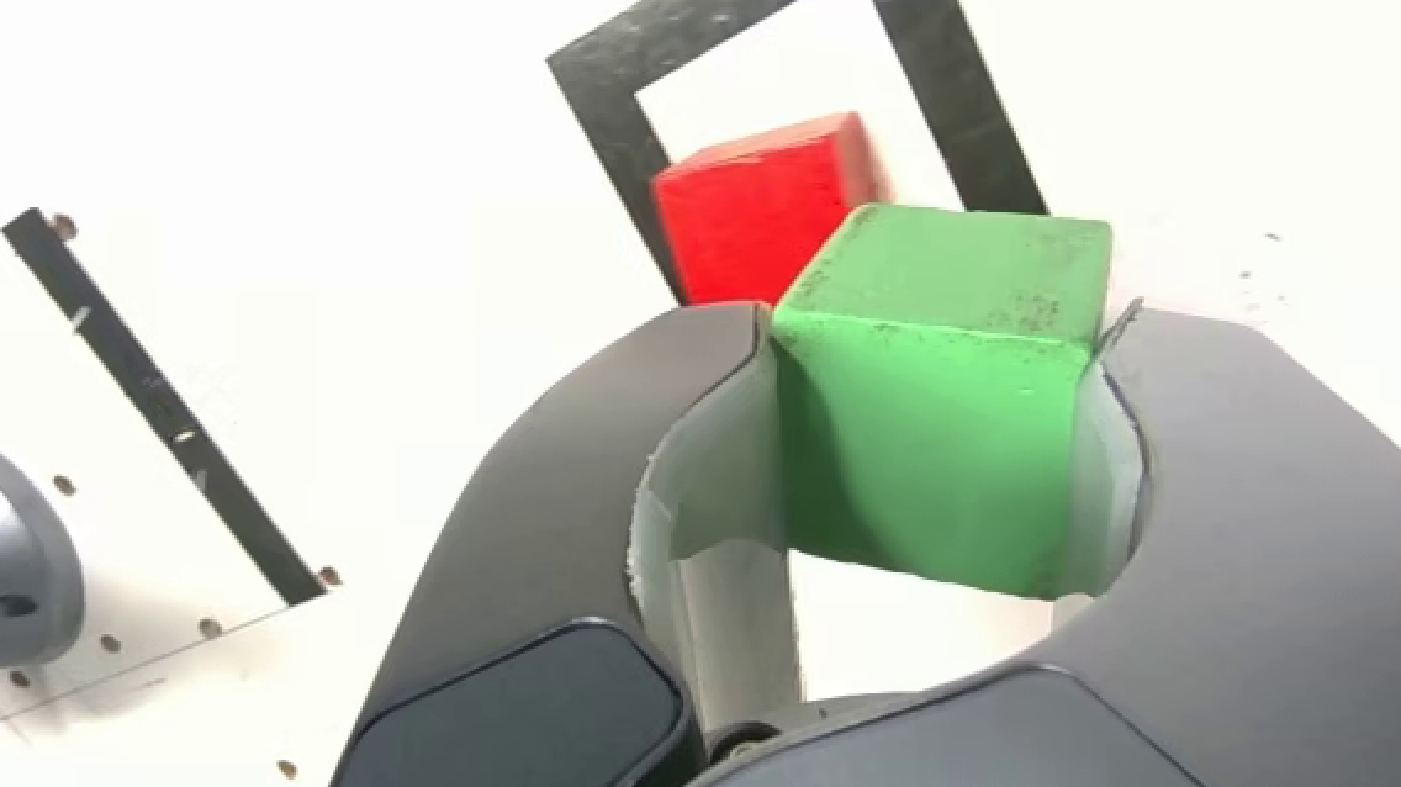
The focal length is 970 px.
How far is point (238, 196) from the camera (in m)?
0.27
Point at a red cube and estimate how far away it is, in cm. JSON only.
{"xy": [748, 208], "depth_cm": 20.3}
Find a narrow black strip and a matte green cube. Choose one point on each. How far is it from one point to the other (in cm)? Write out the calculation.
Narrow black strip: at (117, 356), depth ≈ 30.7 cm
Matte green cube: at (933, 336), depth ≈ 10.7 cm
Gap in the image plane ≈ 23.1 cm
Depth gap = 30.7 − 10.7 = 20.0 cm
Total distance = √(gap in the image plane² + depth gap²) = √(23.1² + 20.0²) = 30.6 cm
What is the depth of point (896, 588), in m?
0.28
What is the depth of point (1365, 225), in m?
0.22
